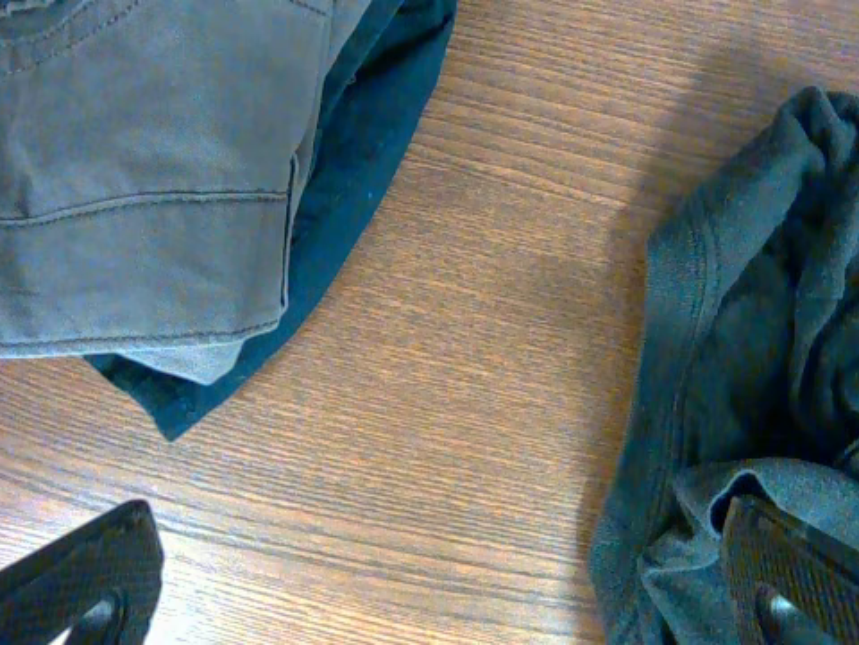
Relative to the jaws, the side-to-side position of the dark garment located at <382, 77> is 0.023 metres to the left.
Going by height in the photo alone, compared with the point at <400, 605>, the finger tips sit higher.
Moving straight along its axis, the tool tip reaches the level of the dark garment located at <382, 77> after 0.159 metres.
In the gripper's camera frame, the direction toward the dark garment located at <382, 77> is up.
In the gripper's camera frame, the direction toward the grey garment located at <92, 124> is up.
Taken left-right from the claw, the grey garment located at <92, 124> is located 0.089 metres to the left.
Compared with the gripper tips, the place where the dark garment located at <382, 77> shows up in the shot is higher.
